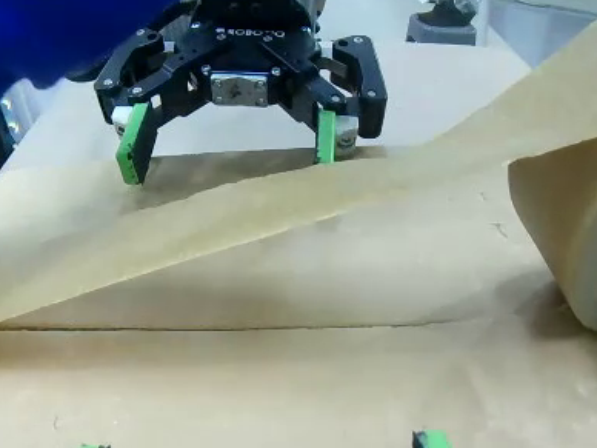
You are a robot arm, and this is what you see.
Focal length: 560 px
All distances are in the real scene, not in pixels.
1. How far is it from the point at (423,134) over to the point at (536,39)?
3.416 m
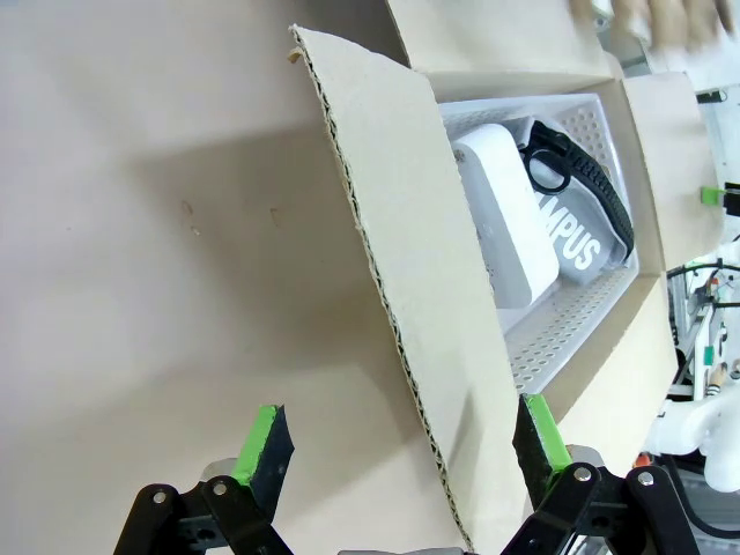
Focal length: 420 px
2. How far is it from the pouch near (579,237) over to the point at (116,387)?
0.415 m
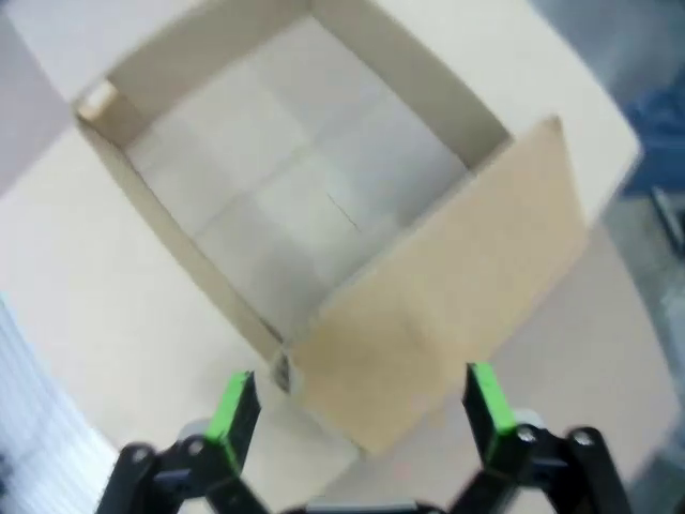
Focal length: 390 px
3. How far is it from the box floor near (289,203) over to the point at (307,176)?
0.032 m
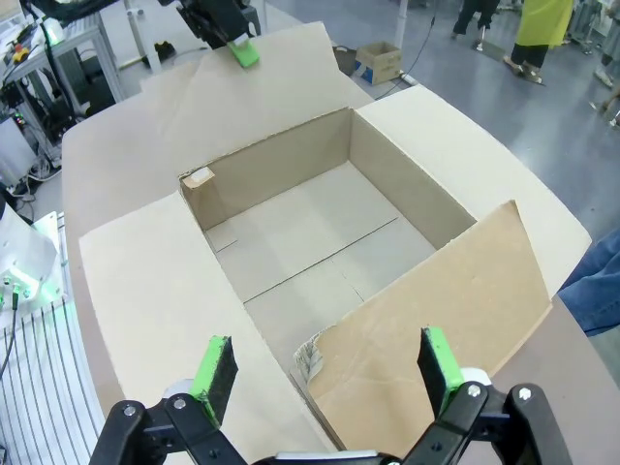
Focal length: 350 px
4. How far is it from the empty floor near (291,247) over to the point at (358,75)?
1.916 m
